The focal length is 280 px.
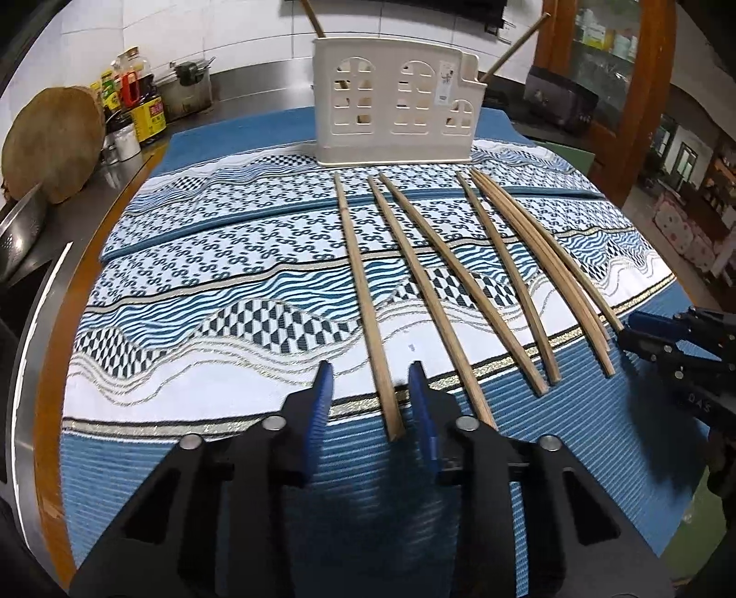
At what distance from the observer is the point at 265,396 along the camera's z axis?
0.131m

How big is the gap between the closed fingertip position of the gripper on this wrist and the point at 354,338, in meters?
0.029

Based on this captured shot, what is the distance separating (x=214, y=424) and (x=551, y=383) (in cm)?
19.1

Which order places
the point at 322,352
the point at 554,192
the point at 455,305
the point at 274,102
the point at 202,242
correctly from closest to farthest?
the point at 322,352
the point at 455,305
the point at 202,242
the point at 554,192
the point at 274,102

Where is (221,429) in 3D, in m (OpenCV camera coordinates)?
(-0.075, 0.066, 0.117)

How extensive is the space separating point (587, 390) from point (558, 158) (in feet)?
1.452

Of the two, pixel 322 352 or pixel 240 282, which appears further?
pixel 240 282

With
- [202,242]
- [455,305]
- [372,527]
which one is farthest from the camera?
[202,242]

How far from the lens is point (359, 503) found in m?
0.102

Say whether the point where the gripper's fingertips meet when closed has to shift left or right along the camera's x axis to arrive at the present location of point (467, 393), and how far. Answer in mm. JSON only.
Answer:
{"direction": "right", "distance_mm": 51}

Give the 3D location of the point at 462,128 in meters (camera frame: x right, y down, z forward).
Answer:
(0.107, -0.199, 0.278)

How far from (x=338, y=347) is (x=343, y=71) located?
0.244m

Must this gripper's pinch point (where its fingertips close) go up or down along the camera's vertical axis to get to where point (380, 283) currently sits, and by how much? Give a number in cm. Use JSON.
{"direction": "up", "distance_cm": 4.4}

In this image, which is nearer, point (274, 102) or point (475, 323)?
point (475, 323)

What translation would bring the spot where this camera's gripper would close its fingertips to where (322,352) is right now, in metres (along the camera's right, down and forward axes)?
(-0.026, -0.005, 0.018)

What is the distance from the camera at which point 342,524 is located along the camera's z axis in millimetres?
95

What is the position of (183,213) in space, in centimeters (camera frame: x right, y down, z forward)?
(-18.2, -8.2, 22.3)

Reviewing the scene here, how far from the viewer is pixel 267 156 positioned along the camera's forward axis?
0.989ft

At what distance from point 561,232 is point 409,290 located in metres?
0.197

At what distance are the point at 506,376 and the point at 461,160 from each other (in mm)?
276

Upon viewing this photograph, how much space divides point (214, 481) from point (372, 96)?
305mm

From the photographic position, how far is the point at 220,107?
64.9 cm

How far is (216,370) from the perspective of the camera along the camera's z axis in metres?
0.137

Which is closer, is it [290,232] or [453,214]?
[290,232]

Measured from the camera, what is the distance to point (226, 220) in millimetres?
214

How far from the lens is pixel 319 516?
9.7cm

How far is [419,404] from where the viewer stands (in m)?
0.095
